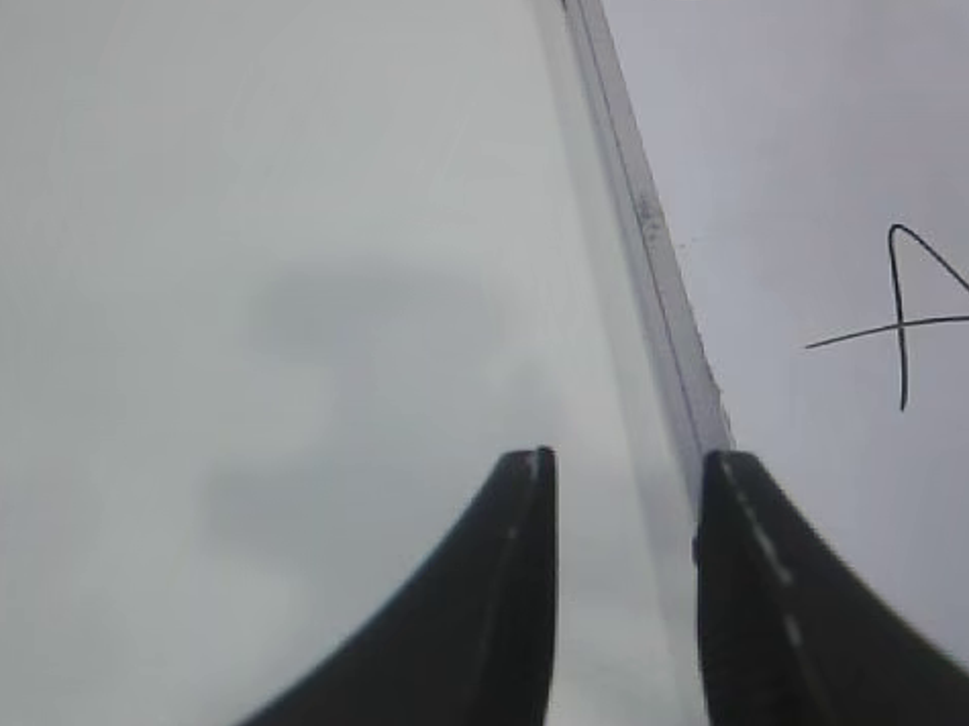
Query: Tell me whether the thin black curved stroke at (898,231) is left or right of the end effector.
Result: Right.
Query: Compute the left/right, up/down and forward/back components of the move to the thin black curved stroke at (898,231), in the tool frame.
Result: 11.4 centimeters to the right, 6.1 centimeters down and 29.0 centimeters forward.
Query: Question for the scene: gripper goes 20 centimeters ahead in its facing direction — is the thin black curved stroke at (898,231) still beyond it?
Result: Yes.
